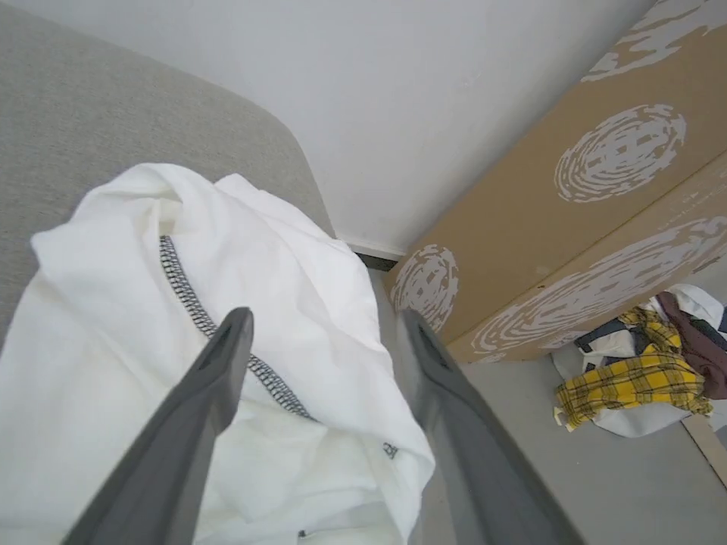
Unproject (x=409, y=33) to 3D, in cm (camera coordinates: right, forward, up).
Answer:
(6.5, 53.8, 34.2)

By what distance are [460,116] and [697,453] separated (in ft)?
4.478

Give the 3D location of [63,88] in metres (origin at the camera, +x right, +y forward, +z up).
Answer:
(-0.231, 0.260, 0.143)

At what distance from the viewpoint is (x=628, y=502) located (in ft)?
3.062

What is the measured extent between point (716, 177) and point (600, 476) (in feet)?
2.485

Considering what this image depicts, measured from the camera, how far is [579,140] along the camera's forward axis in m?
0.600

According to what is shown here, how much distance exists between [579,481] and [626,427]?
0.240m

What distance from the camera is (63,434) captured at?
116 mm

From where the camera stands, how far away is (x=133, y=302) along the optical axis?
5.01 inches

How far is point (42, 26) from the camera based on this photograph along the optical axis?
300 mm

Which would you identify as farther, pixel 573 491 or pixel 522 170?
pixel 573 491

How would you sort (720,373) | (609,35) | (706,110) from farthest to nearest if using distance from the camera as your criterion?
(720,373), (609,35), (706,110)

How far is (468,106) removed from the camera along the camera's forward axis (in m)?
0.671

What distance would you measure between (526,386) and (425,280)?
16.38 inches

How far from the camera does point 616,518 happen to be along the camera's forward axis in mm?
879

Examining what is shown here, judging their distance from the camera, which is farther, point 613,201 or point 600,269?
point 600,269

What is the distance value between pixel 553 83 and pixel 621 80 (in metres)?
0.140

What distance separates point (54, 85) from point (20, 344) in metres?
0.245

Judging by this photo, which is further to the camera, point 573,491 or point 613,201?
point 573,491

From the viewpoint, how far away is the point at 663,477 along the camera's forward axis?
1.073 meters

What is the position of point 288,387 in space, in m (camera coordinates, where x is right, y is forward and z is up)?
(-0.030, 0.146, -0.046)

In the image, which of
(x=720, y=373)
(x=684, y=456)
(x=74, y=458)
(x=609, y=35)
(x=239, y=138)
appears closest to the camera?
(x=74, y=458)

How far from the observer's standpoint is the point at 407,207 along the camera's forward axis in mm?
843
